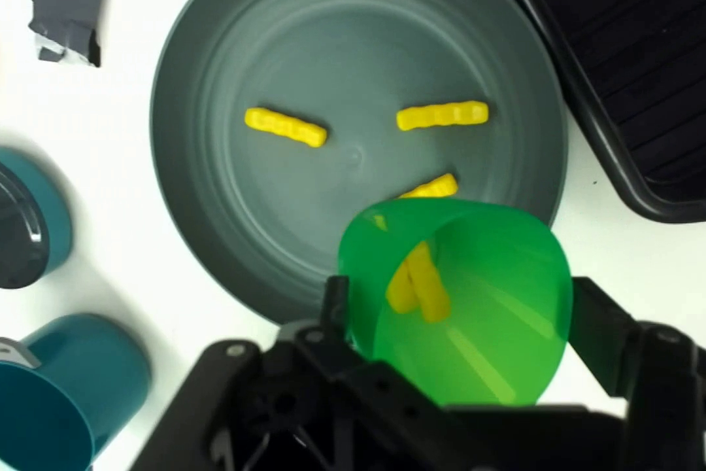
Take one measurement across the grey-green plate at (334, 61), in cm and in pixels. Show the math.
True size ≈ 25.2 cm
Edge pixels: (155, 161), (565, 161)
Size in pixels = 565 − 155 = 410 px
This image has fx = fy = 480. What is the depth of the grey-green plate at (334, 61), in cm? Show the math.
Depth = focal length × true size / size in pixels = 480 × 25.2 / 410 = 29.5 cm
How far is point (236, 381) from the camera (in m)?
0.102
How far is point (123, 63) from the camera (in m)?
0.331
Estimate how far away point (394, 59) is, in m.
0.291
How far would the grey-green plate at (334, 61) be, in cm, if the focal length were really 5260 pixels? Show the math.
Depth = focal length × true size / size in pixels = 5260 × 25.2 / 410 = 323.3 cm
